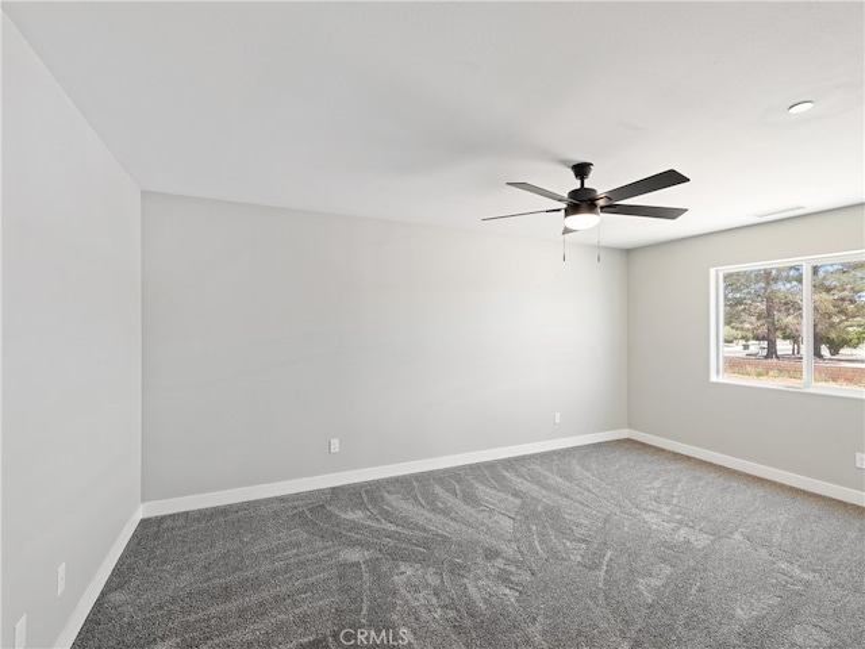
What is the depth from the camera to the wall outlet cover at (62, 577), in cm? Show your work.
Opposite edges: (61, 563), (61, 594)
True span parallel to the image plane ≈ 13.7 cm
Span in the image = 594 − 563 = 31 px
Focal length ≈ 410 px
Distance = focal length × true span / span in the image = 410 × 13.7 / 31 = 181.2 cm
